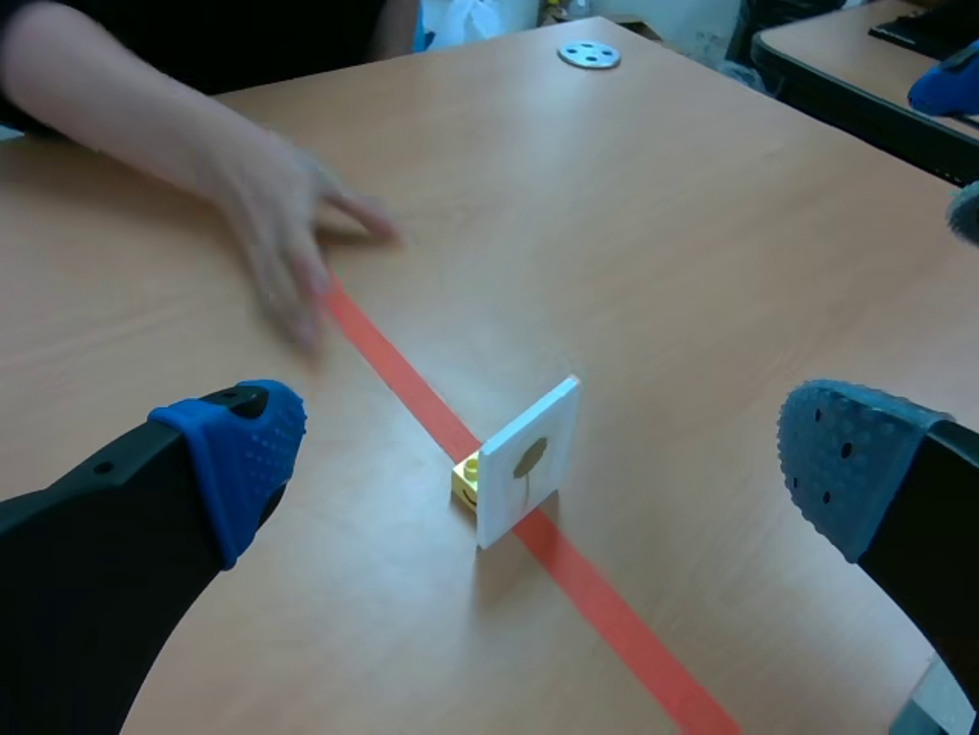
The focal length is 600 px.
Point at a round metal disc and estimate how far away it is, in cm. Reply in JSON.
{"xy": [589, 54], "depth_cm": 65.2}
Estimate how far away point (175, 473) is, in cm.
8.2
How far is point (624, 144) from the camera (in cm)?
53.5
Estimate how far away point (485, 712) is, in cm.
24.7
